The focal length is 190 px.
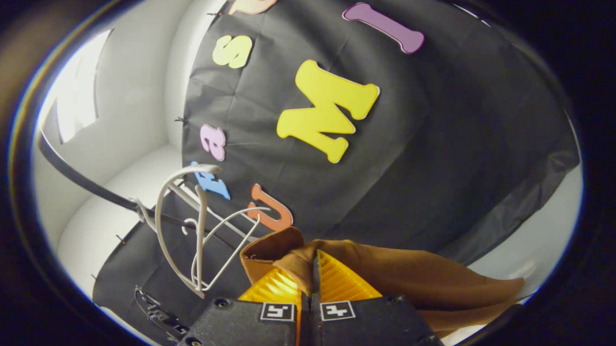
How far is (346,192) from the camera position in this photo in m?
0.725

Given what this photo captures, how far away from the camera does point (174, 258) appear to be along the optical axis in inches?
35.14

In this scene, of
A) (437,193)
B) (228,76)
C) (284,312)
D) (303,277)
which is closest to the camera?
(284,312)

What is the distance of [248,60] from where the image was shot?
0.635 metres

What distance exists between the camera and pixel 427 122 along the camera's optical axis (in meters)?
0.488

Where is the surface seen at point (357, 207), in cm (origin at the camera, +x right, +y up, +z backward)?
(20.3, -16.0, -73.9)

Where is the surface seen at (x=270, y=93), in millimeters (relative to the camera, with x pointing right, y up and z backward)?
(-147, 353, -663)

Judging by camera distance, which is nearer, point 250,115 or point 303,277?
point 303,277

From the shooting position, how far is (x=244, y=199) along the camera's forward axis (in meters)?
1.013

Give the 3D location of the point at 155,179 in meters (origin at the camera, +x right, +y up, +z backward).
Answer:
(-1.914, -0.077, -1.767)

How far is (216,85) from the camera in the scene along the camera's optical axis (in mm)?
767

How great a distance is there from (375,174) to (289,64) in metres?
0.555

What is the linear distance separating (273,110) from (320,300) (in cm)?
72.4

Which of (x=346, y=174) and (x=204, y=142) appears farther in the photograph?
(x=204, y=142)

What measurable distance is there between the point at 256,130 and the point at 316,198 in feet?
1.384

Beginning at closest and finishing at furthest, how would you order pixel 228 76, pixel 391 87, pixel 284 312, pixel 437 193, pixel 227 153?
pixel 284 312
pixel 391 87
pixel 437 193
pixel 228 76
pixel 227 153

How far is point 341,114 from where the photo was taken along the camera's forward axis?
0.580 m

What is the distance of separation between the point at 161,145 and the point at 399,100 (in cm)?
281.6

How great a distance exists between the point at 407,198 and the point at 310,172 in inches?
15.83

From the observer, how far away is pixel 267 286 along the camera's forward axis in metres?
0.092

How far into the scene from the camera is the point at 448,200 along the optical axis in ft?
1.876

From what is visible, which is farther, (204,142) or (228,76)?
(204,142)

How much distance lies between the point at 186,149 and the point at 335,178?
107.2 centimetres
